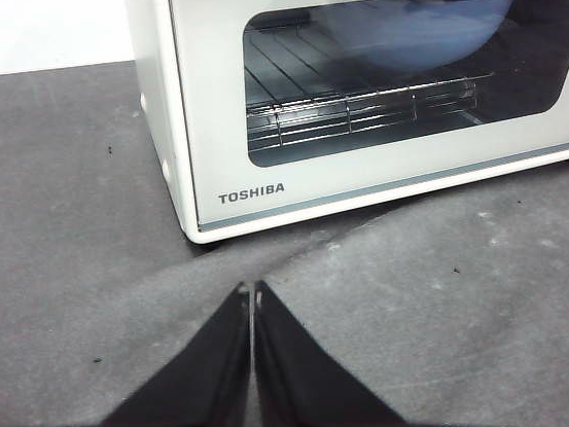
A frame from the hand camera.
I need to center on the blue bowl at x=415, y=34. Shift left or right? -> right
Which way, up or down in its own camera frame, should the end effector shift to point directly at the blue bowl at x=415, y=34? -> up
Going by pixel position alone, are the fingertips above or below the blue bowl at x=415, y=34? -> below
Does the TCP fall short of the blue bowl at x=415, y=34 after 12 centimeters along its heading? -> yes
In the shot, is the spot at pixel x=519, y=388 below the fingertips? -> yes
